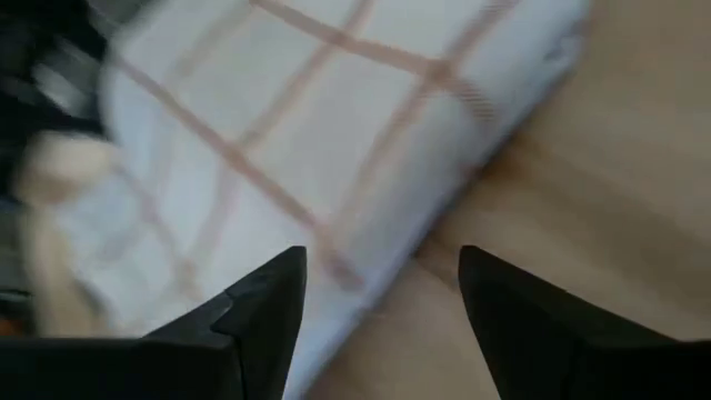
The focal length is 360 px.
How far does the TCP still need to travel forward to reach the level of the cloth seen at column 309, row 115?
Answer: approx. 2.5 inches
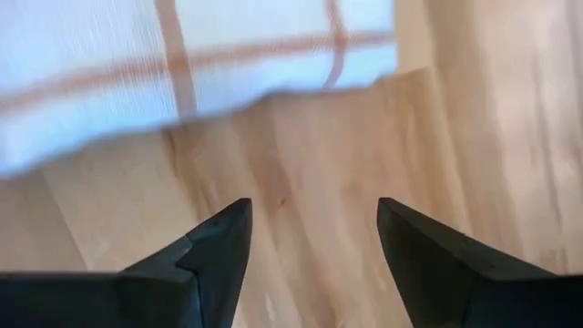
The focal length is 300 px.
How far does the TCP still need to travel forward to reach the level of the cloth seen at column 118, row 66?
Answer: approx. 1.5 inches
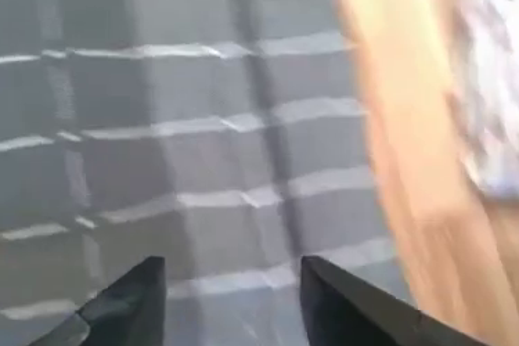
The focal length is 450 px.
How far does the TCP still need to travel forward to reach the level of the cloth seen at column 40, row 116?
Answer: approx. 2.7 inches
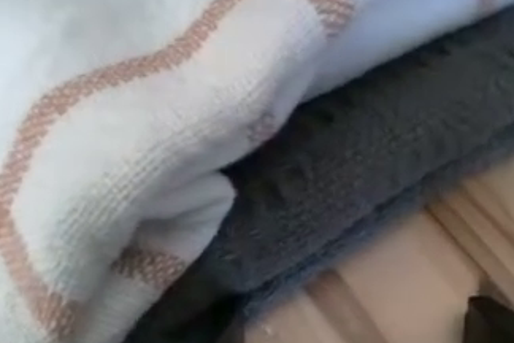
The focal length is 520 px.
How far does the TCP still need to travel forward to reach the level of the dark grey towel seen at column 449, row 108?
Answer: approx. 0.5 inches
